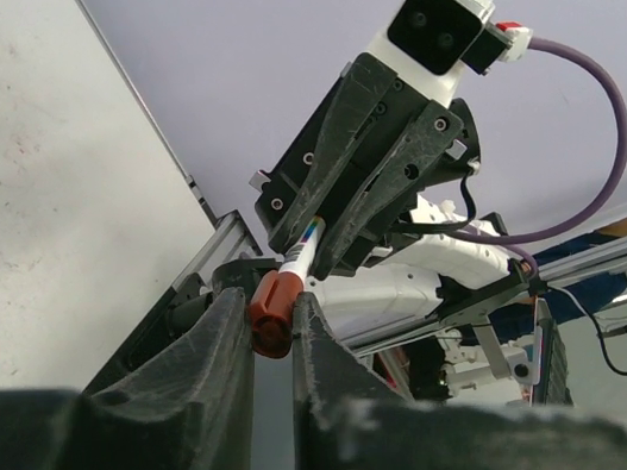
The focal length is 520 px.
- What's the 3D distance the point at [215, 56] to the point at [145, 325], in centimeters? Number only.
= 42.5
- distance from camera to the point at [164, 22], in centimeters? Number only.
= 76.1
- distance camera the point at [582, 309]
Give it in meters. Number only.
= 0.735
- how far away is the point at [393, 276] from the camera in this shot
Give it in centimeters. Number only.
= 59.1
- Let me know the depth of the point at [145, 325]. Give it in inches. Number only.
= 22.2
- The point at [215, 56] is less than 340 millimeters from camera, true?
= No
